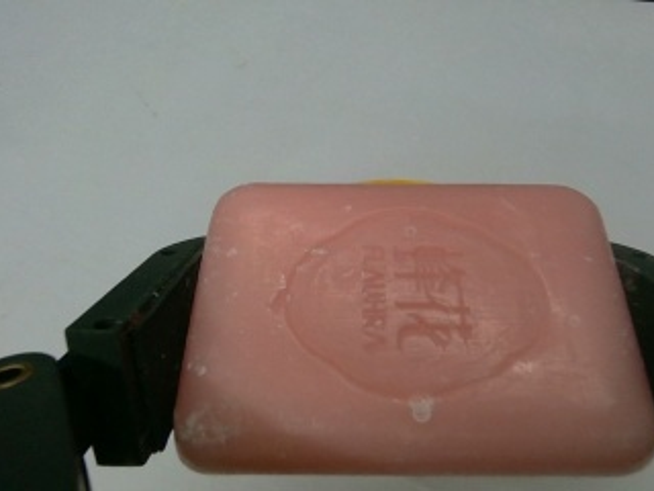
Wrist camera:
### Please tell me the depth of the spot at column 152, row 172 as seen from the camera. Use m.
It's 0.287 metres away.

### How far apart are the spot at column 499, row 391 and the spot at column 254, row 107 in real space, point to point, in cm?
It comes to 27.0 centimetres.

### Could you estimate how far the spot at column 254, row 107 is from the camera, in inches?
Depth: 11.7 inches.

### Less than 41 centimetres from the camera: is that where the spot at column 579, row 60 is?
Yep

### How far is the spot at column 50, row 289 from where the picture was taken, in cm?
Depth: 25.8 centimetres.

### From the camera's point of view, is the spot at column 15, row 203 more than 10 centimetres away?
Yep

